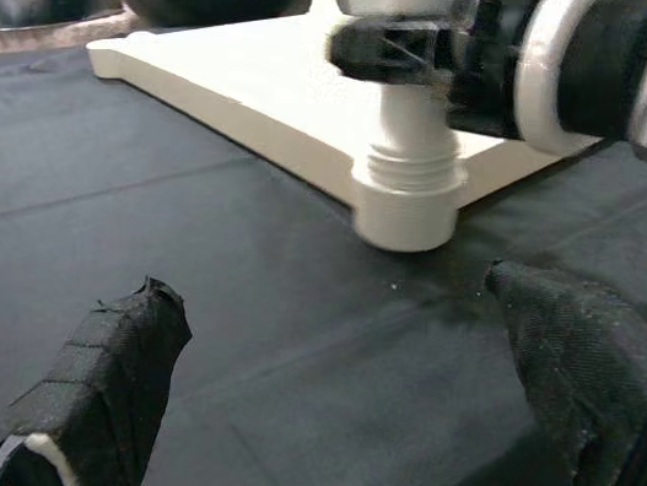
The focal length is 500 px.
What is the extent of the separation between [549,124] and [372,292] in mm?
109

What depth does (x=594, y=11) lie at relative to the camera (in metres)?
0.163

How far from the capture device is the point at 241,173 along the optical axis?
355mm

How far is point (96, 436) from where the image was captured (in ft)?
0.217

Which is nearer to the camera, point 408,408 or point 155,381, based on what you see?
point 155,381

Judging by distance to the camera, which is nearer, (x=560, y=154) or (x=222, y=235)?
(x=560, y=154)

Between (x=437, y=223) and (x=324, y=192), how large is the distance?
0.318ft

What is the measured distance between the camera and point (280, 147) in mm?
350

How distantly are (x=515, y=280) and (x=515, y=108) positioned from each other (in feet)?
0.352

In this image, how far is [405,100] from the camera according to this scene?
223 mm

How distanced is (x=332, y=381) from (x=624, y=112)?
0.139 metres

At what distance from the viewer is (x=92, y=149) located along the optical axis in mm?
399

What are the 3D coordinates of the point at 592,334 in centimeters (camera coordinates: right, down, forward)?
(4.1, 1.4, 7.5)

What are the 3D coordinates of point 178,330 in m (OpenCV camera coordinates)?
(-0.030, 0.018, 0.100)

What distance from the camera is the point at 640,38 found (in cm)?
15.2

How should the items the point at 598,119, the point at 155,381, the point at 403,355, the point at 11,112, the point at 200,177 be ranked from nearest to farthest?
the point at 155,381 < the point at 598,119 < the point at 403,355 < the point at 200,177 < the point at 11,112

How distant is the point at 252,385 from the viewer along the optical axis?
19.3 centimetres

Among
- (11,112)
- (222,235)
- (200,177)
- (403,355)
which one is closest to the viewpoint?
(403,355)

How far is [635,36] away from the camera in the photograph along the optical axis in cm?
15.2

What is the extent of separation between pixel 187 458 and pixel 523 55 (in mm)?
181

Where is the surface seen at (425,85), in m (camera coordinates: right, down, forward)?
(0.041, -0.064, 0.200)

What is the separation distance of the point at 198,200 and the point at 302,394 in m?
0.174

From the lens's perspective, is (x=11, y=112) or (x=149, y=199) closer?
(x=149, y=199)
